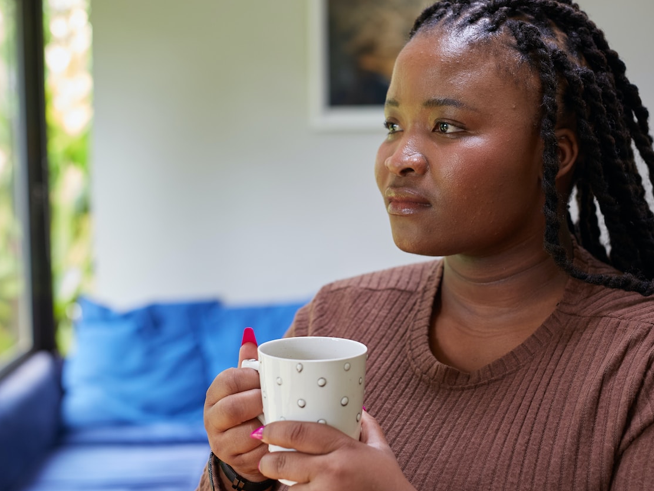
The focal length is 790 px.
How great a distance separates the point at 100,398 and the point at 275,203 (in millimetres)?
1008

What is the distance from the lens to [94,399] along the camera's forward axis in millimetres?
2944

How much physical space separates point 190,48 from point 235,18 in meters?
0.22

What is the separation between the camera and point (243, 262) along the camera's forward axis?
3.26m

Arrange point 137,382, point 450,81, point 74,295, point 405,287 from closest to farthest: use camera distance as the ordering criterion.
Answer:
point 450,81
point 405,287
point 137,382
point 74,295

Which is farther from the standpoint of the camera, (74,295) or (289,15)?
(74,295)

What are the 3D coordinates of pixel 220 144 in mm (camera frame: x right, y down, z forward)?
(-433, -413, 3198)

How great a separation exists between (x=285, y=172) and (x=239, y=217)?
0.88 ft

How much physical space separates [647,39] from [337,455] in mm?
2870

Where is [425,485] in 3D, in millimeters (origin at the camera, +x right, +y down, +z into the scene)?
(98, 238, 785)

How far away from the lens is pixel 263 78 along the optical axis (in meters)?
3.15

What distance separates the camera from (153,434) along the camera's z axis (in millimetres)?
2850

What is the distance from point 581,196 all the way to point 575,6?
228 millimetres

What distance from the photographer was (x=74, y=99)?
3838mm

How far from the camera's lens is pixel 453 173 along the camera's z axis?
31.4 inches

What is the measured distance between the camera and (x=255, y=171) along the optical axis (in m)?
3.20

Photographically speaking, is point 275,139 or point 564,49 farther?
point 275,139

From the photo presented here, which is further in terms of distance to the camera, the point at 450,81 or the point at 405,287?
the point at 405,287

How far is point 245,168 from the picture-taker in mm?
3207

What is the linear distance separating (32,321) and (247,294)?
911mm

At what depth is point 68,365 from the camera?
3.04m

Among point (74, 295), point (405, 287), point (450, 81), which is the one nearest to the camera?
point (450, 81)

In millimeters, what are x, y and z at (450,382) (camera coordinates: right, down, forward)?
(131, 146, 839)
